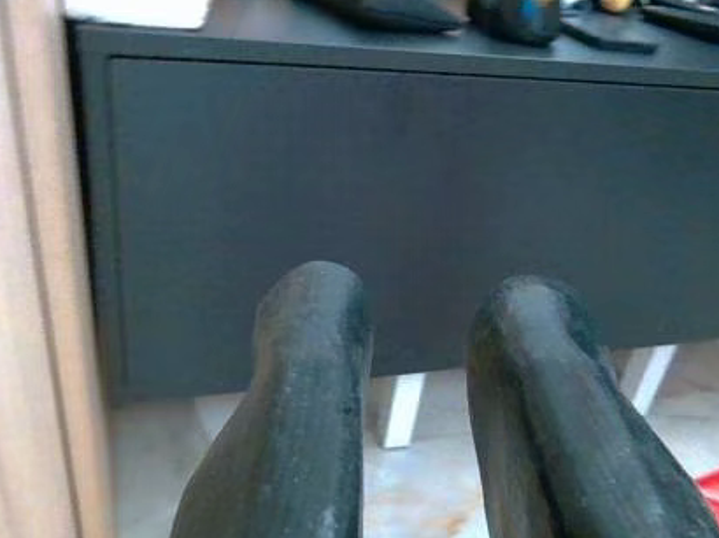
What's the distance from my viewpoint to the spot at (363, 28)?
0.613 m
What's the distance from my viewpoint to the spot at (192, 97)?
0.528 m
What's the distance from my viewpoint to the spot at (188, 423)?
0.941 m
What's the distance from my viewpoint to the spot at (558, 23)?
0.671 m
